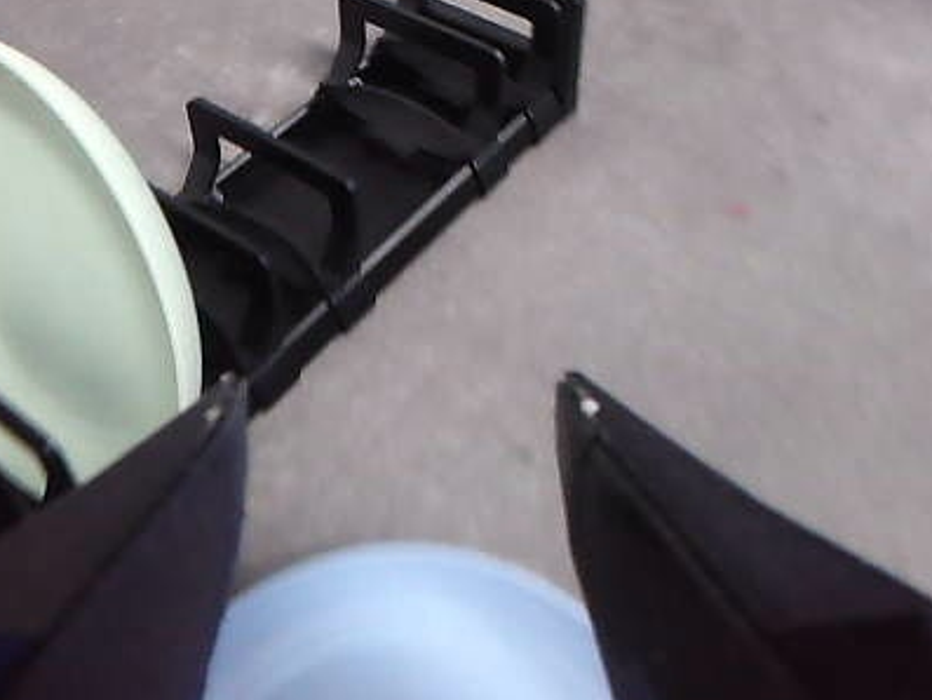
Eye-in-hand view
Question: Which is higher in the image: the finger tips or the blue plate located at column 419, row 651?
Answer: In the image, the finger tips appear higher than the blue plate located at column 419, row 651.

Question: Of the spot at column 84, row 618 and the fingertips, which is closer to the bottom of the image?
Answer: The spot at column 84, row 618 is closer to the bottom edge than the fingertips.

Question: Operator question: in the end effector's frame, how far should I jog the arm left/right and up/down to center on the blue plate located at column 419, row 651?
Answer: It's 0.6 cm to the right and 22.2 cm down in the gripper's frame.

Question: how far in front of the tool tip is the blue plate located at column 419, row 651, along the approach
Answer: Looks like 19.3 cm.

